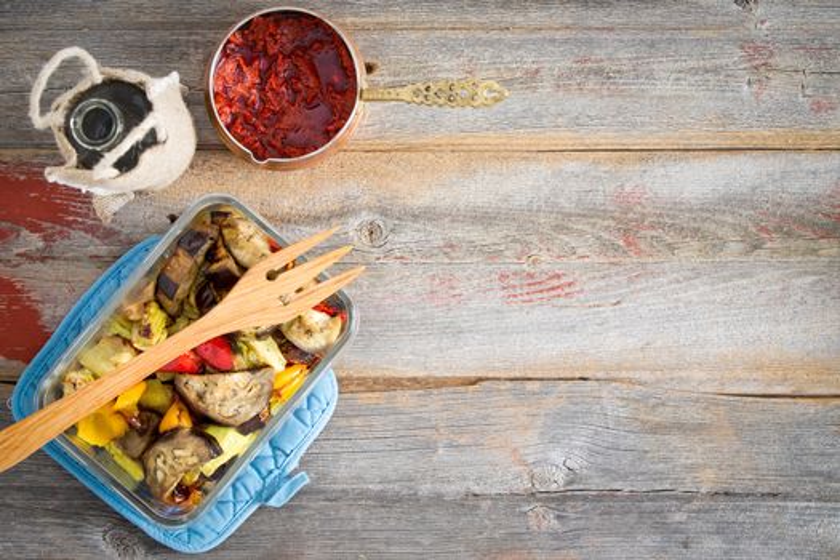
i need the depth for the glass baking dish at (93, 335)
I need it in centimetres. 89.9
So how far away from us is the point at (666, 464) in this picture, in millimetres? 1031
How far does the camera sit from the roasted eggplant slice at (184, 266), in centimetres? 89.0
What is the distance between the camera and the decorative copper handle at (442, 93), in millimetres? 1008
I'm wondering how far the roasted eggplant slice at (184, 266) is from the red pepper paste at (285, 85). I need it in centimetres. 16.2
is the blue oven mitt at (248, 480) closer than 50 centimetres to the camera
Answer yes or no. No
